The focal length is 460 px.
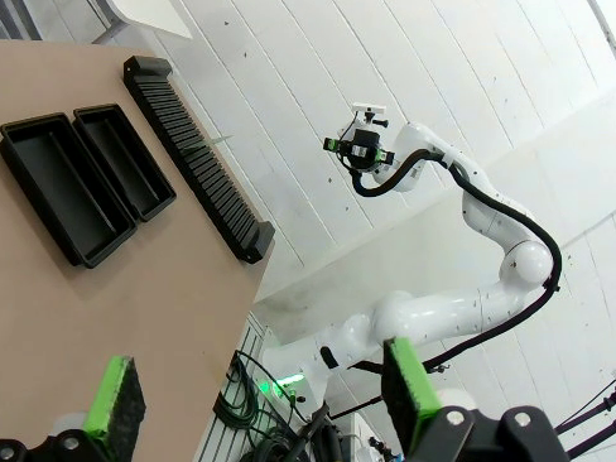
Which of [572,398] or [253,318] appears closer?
[253,318]

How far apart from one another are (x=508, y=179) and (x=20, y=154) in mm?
1889

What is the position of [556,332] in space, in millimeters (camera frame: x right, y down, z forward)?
(1293, 531, 2094)

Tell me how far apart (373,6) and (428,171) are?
0.756m

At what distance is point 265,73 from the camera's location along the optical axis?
1.922m

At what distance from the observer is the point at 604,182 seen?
1807 mm

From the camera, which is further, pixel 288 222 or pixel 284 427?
pixel 288 222

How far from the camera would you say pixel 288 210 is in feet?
6.802

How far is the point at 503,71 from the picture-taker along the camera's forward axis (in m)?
1.805

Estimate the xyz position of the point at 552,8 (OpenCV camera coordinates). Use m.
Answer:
(1.128, -0.987, 1.688)

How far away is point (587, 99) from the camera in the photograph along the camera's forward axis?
5.836 feet

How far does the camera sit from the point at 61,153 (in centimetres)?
51.9

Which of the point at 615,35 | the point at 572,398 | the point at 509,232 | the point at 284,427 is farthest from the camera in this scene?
the point at 572,398

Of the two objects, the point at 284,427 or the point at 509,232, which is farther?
the point at 284,427

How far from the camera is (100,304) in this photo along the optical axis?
1.551 ft

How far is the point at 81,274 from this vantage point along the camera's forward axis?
46.7 cm

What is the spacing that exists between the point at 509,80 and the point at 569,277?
3.260 feet

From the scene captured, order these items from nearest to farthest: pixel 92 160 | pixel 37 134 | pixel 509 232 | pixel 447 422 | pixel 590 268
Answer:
pixel 447 422 → pixel 37 134 → pixel 92 160 → pixel 509 232 → pixel 590 268

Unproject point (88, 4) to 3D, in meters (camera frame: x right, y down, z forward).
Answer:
(-1.104, -1.159, 1.938)

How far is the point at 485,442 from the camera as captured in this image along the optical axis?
0.308 ft

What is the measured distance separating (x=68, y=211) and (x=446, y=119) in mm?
1727

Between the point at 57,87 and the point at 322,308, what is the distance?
1719 millimetres

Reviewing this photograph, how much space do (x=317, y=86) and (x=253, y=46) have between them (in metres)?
0.341
